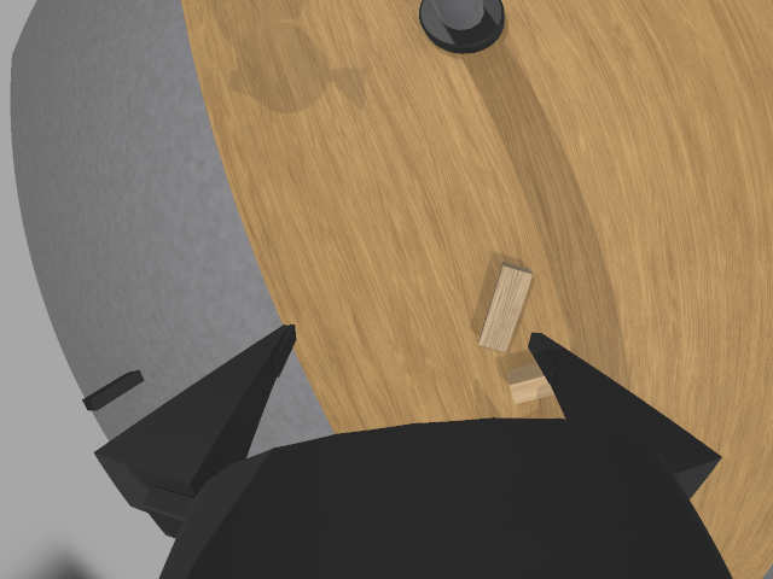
(1) Give the straight-line distance between the block located at (528, 384) and the tool tip. Report lengths in inches.
Solution: 11.4 inches
(2) how far from the block located at (505, 306) are the gripper tips right now
Report lengths in inches.
Solution: 10.2 inches
(3) From the wrist cam's point of view, where is pixel (347, 389) relative to the gripper's aim, horizontally and vertically? Report lengths in inches.
Solution: 2.8 inches to the left, 10.0 inches down
(4) left or right to line up w/ pixel (660, 175)?
Solution: right
(5) Distance, please: fingertips to pixel (568, 6). Report lengths in inches.
Solution: 15.3 inches
